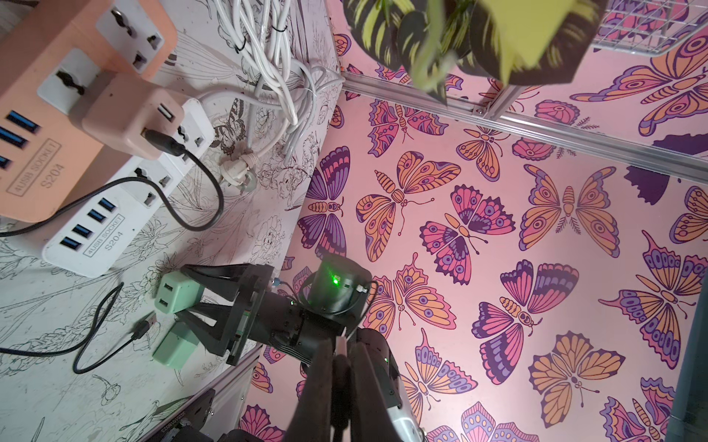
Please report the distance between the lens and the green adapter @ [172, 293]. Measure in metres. About 0.283 m
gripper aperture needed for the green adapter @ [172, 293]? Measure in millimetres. About 46 mm
